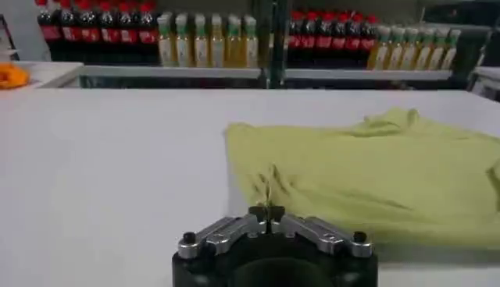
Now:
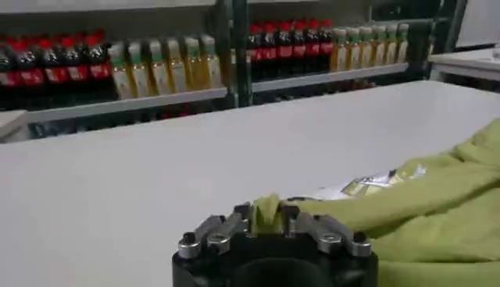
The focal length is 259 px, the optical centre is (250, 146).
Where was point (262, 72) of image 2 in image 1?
[298, 59]
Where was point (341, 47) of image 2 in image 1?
[382, 45]
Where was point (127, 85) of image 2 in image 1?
[169, 53]
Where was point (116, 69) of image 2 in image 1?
[162, 37]
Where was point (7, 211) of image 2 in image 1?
[68, 139]
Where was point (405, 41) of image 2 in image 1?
[453, 48]
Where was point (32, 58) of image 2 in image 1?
[92, 17]
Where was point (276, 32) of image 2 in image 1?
[317, 21]
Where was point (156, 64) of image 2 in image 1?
[199, 37]
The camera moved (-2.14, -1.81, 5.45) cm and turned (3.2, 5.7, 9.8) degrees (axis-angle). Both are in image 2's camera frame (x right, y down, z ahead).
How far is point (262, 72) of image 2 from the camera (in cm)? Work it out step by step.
In image 1: (298, 59)
Lens distortion: small
Corrected for the turn = (298, 59) rotated by (-3.2, -5.7, -9.8) degrees = (257, 71)
Shift in x = 257 − 262 = -5 px, too small to triangulate
Depth ≈ 117.3 cm
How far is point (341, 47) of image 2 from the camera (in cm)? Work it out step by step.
In image 1: (382, 45)
Lens distortion: small
Corrected for the turn = (382, 45) rotated by (-3.2, -5.7, -9.8) degrees = (332, 47)
Shift in x = 332 − 341 = -9 px, too small to triangulate
Depth ≈ 122.8 cm
